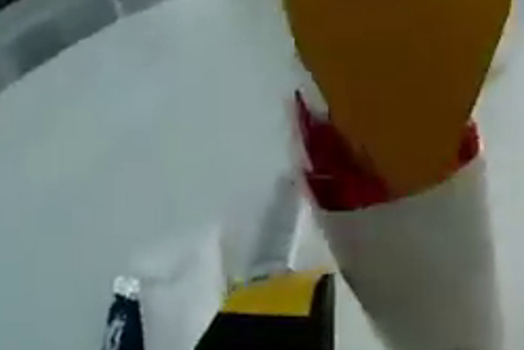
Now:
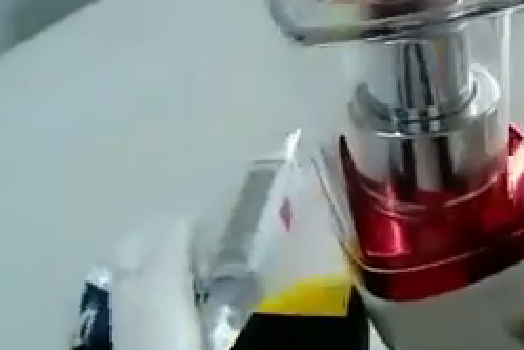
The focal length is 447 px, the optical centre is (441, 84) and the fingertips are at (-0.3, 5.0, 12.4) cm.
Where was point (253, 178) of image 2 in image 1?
[283, 182]
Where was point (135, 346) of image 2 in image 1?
out of view
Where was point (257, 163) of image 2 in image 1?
[285, 169]
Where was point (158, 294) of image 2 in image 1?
[194, 299]
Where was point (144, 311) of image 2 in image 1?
[179, 317]
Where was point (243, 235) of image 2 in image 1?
[279, 236]
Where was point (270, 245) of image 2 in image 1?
[306, 245]
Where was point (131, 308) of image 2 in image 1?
[164, 315]
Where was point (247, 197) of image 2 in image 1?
[280, 201]
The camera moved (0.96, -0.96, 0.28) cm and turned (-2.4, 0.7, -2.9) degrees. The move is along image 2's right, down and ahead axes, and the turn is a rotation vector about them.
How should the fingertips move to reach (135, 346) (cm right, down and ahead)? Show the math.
In image 1: out of view, so can't triangulate
Depth: about 13.3 cm
Right of the camera: about -13.2 cm
Down from the camera: about 11.3 cm
From the fingertips = (right, down, depth) - fingertips = (-13.2, 11.3, 13.3) - (-0.3, 5.0, 12.4) = (-12.9, 6.3, 0.9) cm
Would closing now pinch that exact spot? no
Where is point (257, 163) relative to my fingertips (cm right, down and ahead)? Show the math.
In image 1: (285, 169)
Lens distortion: too large to triangulate
Depth: about 23.6 cm
Right of the camera: about -10.5 cm
Down from the camera: about 4.5 cm
From the fingertips = (right, down, depth) - fingertips = (-10.5, 4.5, 23.6) - (-0.3, 5.0, 12.4) = (-10.2, -0.5, 11.2) cm
Would closing now pinch that exact spot? no
